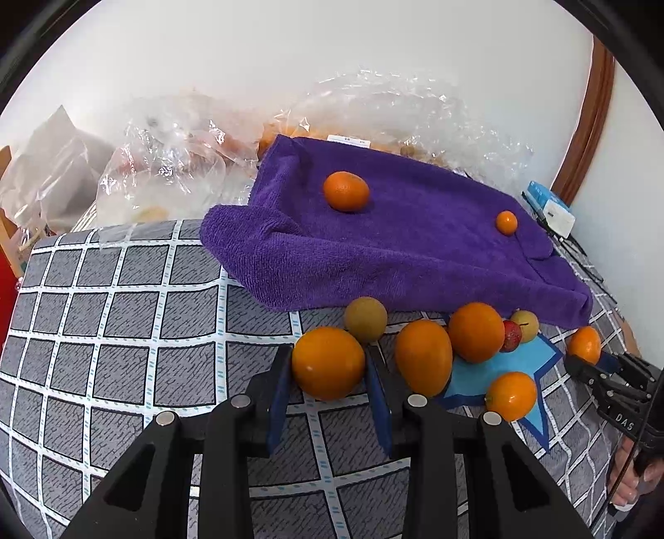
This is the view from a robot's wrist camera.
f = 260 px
the strawberry at pixel column 513, row 335 distance from lens (inches): 6
distance camera to the small orange at pixel column 511, row 395 (inches): 4
distance the brown-green fruit at pixel column 366, row 319 to the strawberry at pixel column 513, row 335 (inches): 4
deeper of the brown-green fruit at pixel column 366, row 319 and the surface at column 363, row 438: brown-green fruit at pixel column 366, row 319
the surface at column 365, row 212 camera distance (inches): 9
further back: the surface at column 203, row 344 or the surface at column 185, row 166: surface at column 185, row 166
